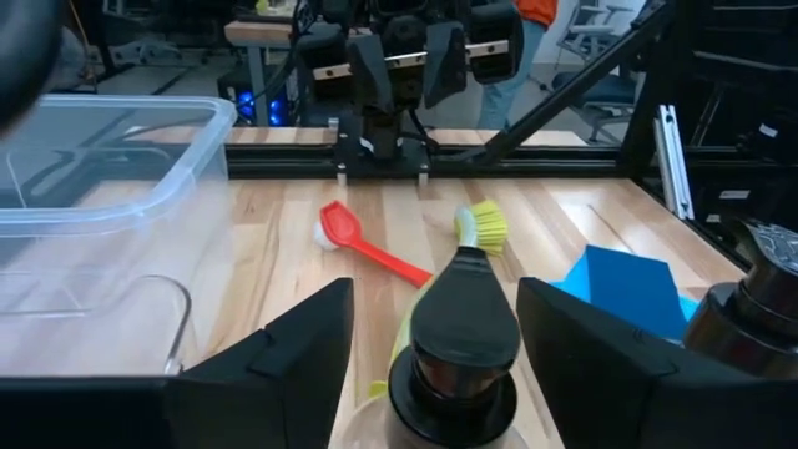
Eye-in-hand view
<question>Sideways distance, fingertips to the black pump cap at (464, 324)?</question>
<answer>right 0.1 inches</answer>
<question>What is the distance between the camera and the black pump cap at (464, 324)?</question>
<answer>approx. 3.1 inches</answer>
